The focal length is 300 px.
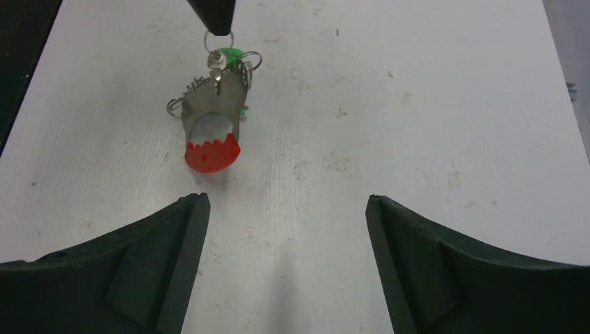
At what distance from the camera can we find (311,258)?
310 millimetres

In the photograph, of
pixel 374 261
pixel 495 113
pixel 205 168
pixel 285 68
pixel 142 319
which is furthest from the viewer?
pixel 495 113

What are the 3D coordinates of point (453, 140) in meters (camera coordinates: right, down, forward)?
(0.205, -0.033, 0.384)

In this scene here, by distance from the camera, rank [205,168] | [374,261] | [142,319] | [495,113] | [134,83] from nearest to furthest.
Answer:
[142,319]
[205,168]
[374,261]
[134,83]
[495,113]

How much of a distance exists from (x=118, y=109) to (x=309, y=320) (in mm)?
299

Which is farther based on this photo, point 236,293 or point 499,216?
point 499,216

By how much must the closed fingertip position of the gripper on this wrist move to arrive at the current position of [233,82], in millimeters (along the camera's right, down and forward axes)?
(-41, -81, 76)

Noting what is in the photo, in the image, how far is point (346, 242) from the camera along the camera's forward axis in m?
0.321

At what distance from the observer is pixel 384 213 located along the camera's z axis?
0.125 m

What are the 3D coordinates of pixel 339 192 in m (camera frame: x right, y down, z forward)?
(0.053, 0.029, 0.338)

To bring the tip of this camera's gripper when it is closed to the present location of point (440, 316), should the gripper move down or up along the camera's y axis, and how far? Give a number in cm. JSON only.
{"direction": "down", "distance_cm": 2.2}

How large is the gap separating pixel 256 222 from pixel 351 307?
0.128 meters

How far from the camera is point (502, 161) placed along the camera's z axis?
1.265ft

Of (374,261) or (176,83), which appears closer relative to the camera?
(374,261)

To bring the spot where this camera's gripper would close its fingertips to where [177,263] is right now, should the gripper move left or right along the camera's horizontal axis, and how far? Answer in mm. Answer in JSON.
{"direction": "left", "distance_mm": 39}

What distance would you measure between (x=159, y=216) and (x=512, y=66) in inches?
20.76

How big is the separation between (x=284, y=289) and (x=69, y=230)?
0.213 meters

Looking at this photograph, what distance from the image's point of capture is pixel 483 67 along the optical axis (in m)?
0.432

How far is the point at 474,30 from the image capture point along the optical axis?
0.454 metres

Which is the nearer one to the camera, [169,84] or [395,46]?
[169,84]

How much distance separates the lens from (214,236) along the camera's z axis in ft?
0.992

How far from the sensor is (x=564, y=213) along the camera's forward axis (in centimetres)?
37.4

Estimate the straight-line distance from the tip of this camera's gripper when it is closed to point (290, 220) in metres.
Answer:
0.174

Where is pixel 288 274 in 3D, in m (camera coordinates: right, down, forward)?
(-0.004, 0.108, 0.302)

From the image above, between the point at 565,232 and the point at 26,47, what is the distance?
671 mm

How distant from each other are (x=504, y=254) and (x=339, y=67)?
35.0 centimetres

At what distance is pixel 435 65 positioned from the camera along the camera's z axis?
1.378ft
